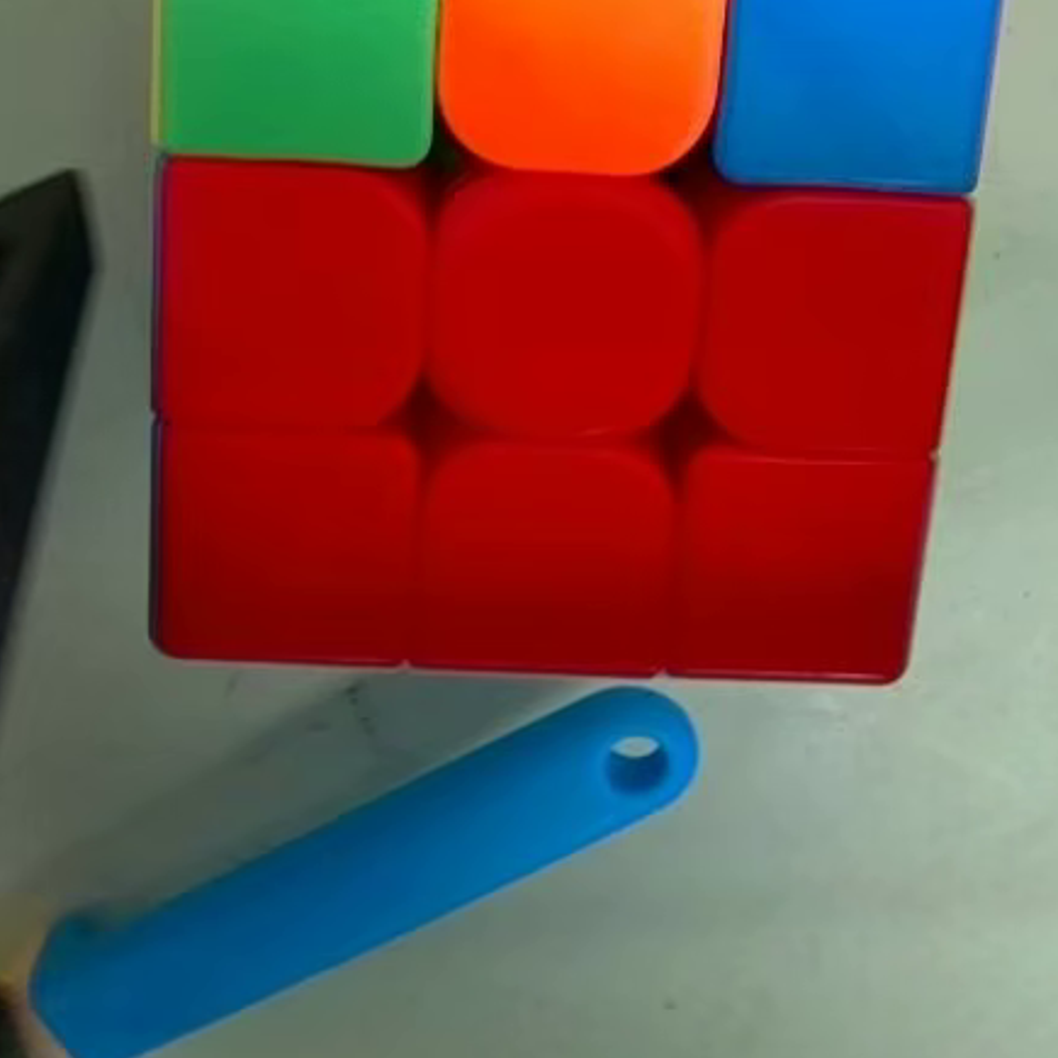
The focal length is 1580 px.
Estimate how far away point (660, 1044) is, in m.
0.183
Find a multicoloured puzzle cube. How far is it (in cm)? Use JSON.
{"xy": [558, 322], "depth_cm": 10.5}
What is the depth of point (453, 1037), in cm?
18.2
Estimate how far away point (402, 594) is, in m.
0.109
